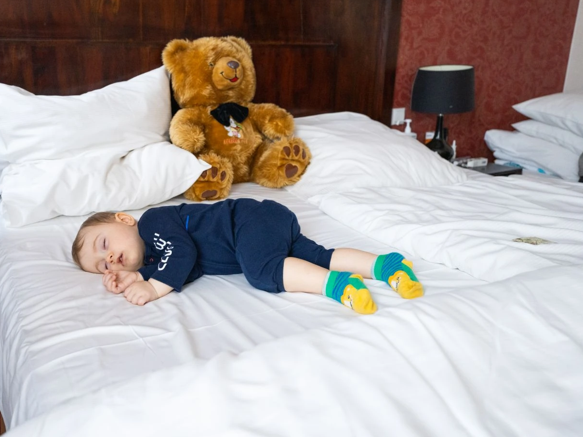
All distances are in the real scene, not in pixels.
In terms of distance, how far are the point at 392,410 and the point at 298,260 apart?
1.86 ft

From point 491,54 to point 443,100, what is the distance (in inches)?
29.7

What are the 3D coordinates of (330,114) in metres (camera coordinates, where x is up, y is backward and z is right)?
(0.50, -2.50, 0.19)

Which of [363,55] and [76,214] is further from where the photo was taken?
[363,55]

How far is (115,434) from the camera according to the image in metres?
0.71

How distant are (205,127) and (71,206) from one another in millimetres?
586

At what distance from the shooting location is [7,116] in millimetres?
1615

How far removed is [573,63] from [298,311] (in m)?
3.13

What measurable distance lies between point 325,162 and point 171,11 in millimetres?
829

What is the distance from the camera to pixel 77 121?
66.4 inches

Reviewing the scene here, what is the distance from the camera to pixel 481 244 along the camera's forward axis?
1.40 metres

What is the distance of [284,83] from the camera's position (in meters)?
2.38

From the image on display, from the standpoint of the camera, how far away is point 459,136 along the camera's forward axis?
319cm

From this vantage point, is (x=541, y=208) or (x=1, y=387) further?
(x=541, y=208)

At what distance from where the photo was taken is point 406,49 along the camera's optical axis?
9.06 feet

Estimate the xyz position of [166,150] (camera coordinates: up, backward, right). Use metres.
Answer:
(0.24, -1.82, -0.43)

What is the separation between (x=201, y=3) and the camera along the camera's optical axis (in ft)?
6.79

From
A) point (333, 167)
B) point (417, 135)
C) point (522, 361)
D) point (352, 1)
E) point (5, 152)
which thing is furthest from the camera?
point (417, 135)

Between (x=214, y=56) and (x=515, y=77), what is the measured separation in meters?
2.12

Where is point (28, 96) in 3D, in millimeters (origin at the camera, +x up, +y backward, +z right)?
(385, -1658, -831)

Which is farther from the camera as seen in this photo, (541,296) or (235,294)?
(235,294)

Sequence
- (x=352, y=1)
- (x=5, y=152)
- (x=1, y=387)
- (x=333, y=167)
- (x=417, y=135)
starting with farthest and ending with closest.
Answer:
(x=417, y=135)
(x=352, y=1)
(x=333, y=167)
(x=5, y=152)
(x=1, y=387)

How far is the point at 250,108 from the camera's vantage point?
2.15m
